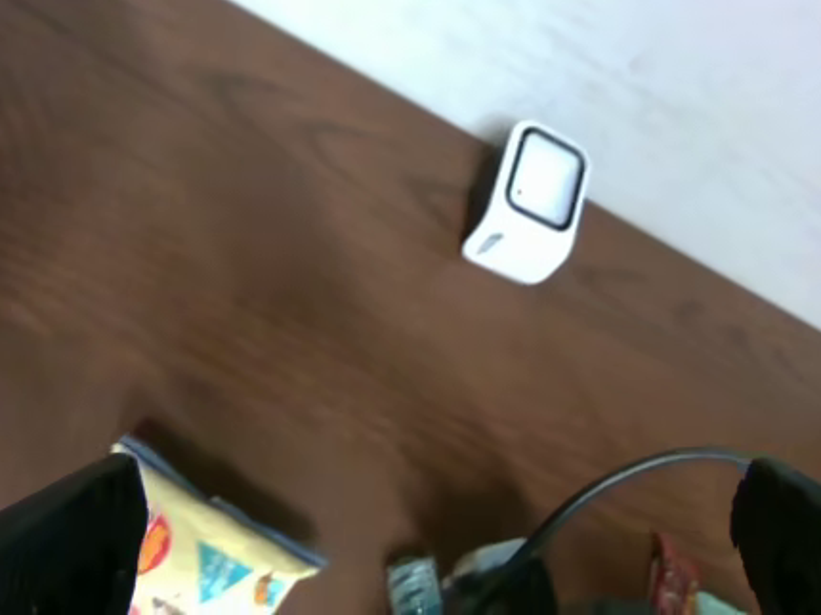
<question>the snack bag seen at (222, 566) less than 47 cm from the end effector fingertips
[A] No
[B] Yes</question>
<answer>B</answer>
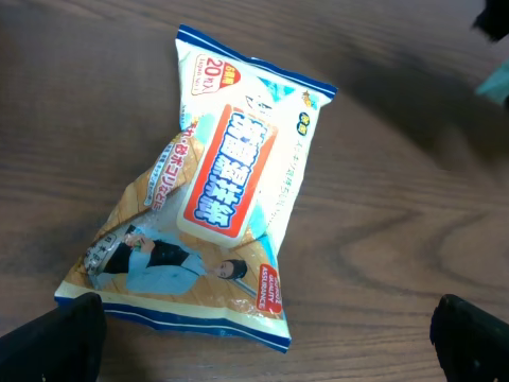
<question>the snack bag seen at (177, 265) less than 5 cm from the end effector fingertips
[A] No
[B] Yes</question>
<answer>A</answer>
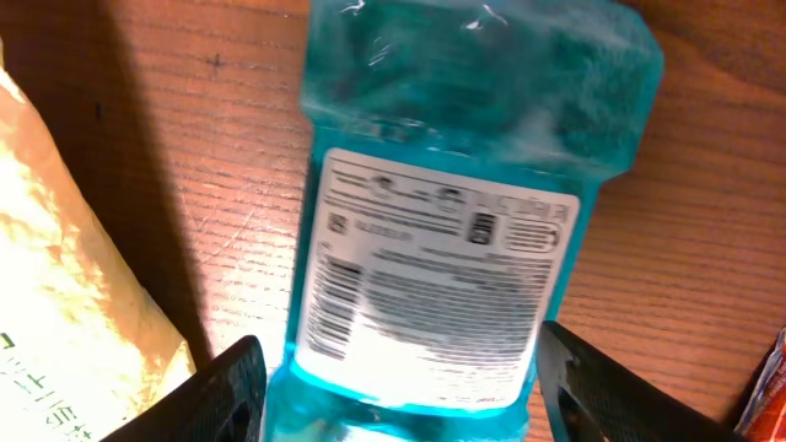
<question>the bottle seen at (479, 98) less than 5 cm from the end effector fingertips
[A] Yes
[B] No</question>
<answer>B</answer>
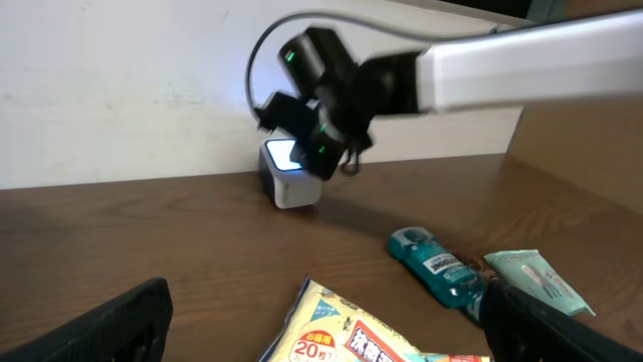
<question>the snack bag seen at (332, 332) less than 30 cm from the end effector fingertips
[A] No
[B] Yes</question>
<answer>B</answer>
